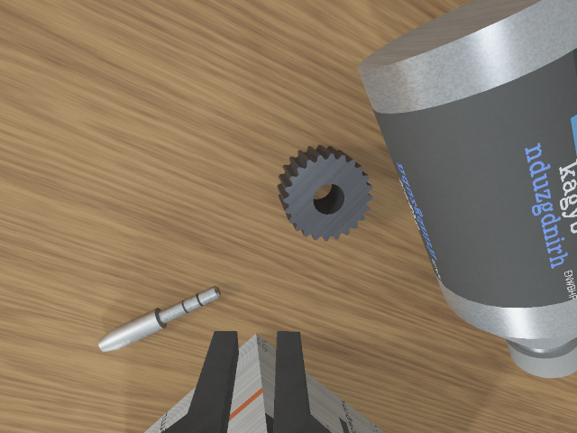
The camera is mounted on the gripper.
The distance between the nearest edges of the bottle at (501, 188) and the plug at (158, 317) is 9 centimeters.
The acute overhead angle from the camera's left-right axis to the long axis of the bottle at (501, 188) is 64 deg.
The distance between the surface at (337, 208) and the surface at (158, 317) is 10 centimeters.
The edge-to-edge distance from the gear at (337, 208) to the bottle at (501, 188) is 1 centimeter.
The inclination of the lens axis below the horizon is 68 deg.
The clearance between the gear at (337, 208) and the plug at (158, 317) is 5 centimeters.
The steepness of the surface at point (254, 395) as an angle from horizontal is 90 deg.
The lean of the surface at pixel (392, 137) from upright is 5 deg.
